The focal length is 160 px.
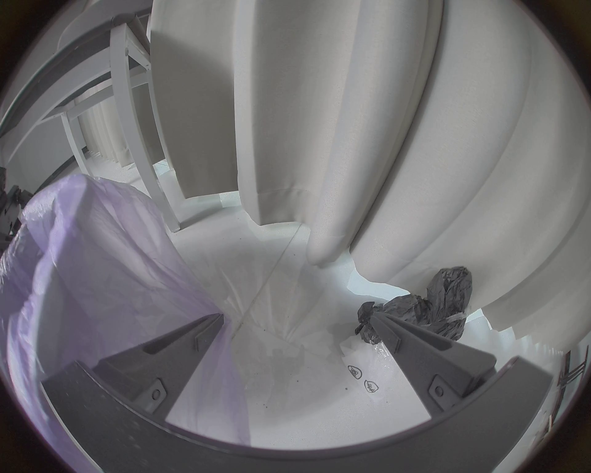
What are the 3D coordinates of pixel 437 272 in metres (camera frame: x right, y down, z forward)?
(0.212, 0.053, 0.186)

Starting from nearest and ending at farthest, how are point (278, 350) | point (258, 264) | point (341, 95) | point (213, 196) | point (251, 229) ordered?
point (341, 95) < point (278, 350) < point (258, 264) < point (251, 229) < point (213, 196)

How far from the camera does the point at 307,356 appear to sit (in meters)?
0.205

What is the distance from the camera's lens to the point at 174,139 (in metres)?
0.252

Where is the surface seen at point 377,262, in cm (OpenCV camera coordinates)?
(12.6, 3.9, 22.7)

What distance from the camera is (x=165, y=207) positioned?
272 mm

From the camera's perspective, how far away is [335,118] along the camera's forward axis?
172 mm

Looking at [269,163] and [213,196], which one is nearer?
[269,163]

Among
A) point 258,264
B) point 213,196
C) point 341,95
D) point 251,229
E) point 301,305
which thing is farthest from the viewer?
point 213,196

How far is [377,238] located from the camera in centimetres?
21.3

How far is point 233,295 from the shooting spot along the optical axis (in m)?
0.254

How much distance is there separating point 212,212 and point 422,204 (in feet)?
1.359

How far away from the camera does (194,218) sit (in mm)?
352

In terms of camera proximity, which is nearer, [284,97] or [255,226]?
[284,97]

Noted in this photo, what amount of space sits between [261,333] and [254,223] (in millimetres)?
231

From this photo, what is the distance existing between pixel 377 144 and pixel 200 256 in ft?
1.084

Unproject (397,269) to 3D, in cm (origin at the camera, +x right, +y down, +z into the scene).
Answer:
(15.4, 4.8, 21.3)

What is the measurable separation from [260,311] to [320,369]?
130 millimetres

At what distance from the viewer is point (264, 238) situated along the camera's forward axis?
33.5 cm

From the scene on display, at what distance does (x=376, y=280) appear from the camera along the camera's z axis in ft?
0.814

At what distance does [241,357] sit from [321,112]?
14.09 inches

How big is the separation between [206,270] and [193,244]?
72 millimetres
